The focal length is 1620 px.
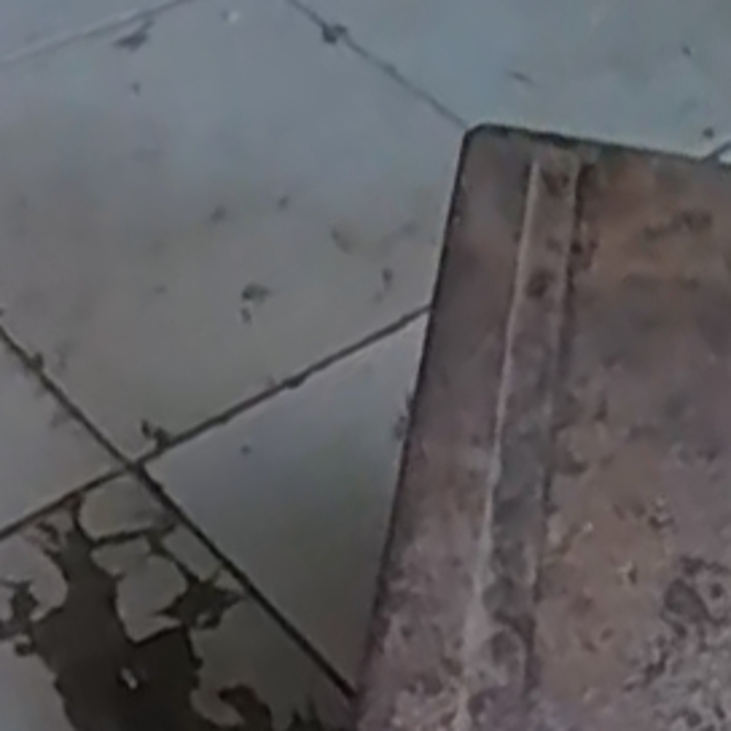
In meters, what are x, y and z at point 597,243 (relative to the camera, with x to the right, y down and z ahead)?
(0.070, -0.037, 0.484)

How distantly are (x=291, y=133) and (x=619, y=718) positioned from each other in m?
0.596

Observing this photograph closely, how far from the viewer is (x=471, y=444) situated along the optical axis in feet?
1.400

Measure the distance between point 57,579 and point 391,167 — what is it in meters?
0.324

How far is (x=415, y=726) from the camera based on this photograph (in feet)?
1.212

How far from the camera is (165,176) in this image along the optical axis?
2.875 ft

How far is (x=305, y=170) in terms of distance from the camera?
89.3 centimetres

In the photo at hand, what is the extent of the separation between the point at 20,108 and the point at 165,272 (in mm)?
163

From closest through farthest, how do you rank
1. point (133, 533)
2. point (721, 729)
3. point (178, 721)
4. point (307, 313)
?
point (721, 729) < point (178, 721) < point (133, 533) < point (307, 313)

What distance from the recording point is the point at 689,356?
0.454 metres

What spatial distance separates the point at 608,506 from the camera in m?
0.417

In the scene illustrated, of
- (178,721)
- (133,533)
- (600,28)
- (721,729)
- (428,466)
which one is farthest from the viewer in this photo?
(600,28)

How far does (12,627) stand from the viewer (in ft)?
2.180

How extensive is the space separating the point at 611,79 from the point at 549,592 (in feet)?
2.148

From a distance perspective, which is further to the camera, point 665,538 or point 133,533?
point 133,533

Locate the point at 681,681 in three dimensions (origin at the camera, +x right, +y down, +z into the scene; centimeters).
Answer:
(7.4, 7.4, 38.1)

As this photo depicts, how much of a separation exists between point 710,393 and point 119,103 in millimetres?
555

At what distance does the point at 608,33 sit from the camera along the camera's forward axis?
102.4cm

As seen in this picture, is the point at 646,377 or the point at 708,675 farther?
the point at 646,377

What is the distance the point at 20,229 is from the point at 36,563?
213mm

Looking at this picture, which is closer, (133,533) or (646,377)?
(646,377)

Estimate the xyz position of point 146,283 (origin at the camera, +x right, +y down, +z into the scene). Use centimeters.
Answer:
(-10.9, -4.1, 81.4)

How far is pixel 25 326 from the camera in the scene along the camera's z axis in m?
0.788
